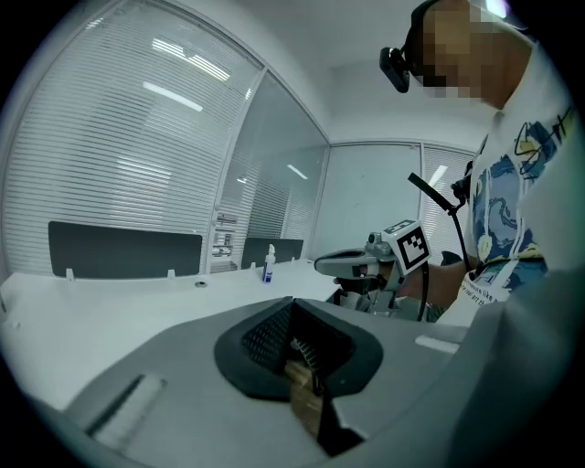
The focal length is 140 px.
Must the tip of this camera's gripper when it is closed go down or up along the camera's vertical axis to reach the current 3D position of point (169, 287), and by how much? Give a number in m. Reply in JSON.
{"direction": "down", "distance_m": 0.217}

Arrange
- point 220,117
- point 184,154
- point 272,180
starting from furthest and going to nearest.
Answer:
point 272,180 → point 220,117 → point 184,154

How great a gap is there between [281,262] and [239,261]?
0.491 m

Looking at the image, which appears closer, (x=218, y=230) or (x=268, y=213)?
(x=218, y=230)

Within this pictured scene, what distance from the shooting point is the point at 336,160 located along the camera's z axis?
1.665m

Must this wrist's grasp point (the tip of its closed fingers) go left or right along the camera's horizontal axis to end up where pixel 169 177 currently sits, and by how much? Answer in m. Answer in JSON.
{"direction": "left", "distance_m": 0.611}

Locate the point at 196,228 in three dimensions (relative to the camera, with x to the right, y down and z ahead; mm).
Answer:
(-535, -18, 687)

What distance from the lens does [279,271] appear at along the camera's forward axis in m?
1.109

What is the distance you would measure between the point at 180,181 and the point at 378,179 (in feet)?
5.821

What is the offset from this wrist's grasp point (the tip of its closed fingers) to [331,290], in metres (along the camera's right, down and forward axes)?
(0.284, 0.387, 0.851)

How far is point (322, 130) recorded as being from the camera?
4.863 ft

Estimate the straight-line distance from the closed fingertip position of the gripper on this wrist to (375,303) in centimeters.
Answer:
16.9

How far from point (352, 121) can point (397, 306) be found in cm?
226.8

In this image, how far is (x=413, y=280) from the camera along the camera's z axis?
19.4cm

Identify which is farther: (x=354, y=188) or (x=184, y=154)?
(x=354, y=188)

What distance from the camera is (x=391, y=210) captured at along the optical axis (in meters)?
1.271

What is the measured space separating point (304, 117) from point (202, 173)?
1.233 meters

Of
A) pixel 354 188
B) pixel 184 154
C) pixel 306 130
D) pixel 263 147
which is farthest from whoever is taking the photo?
pixel 354 188

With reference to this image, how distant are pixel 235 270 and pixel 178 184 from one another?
0.661m

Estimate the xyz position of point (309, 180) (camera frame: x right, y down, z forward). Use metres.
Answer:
(0.195, -0.574, 1.497)

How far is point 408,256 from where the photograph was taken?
0.527 feet

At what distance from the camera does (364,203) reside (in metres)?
1.447

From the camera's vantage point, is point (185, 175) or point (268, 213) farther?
point (268, 213)

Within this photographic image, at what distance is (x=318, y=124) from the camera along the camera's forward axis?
1398 mm

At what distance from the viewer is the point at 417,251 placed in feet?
0.525

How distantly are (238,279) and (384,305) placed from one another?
826 millimetres

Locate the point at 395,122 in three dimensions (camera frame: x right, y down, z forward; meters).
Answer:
(1.308, -1.377, 1.229)
